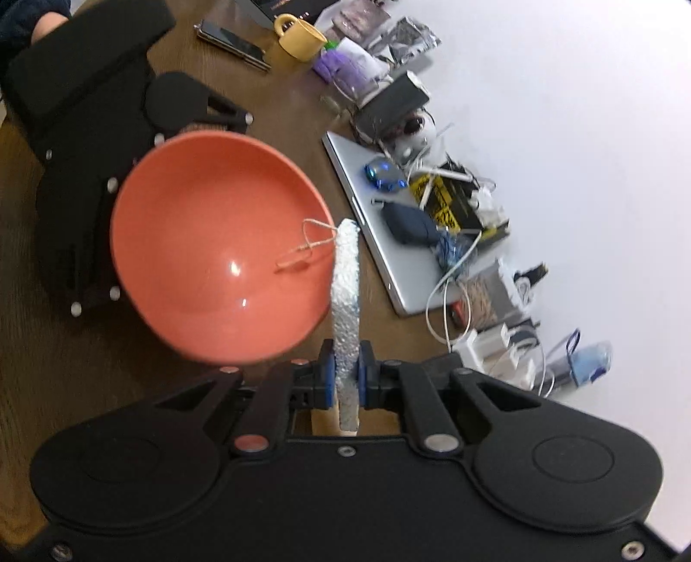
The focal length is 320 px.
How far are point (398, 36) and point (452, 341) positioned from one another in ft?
2.708

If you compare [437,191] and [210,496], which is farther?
[437,191]

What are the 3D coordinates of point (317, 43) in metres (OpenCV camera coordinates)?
(-0.074, -0.568, 0.610)

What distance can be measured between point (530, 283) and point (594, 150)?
13.08 inches

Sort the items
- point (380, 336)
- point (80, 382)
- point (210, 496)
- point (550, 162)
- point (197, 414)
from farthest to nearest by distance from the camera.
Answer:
point (550, 162) > point (380, 336) > point (80, 382) > point (197, 414) > point (210, 496)

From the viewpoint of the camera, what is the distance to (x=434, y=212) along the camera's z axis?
656 mm

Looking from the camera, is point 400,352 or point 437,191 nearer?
point 400,352

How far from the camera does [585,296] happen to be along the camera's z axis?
0.527 metres

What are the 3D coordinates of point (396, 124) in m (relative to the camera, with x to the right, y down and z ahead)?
(0.103, -0.341, 0.635)

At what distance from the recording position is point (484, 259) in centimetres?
65.5

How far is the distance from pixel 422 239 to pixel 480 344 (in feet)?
0.662

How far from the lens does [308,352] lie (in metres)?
0.281

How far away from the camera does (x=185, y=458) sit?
1.92 inches

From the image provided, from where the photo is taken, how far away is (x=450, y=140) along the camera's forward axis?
0.703 m

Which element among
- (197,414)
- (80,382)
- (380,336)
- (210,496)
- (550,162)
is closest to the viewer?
(210,496)

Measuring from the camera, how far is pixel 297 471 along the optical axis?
0.166 feet

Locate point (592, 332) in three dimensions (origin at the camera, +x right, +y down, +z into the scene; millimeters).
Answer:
(498, 102, 513)

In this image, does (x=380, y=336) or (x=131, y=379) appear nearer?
(x=131, y=379)

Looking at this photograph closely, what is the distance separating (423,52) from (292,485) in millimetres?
964

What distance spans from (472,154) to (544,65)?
1.036ft

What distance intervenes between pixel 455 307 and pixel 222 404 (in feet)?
1.770

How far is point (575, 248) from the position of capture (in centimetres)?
54.1

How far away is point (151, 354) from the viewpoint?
18.2 cm
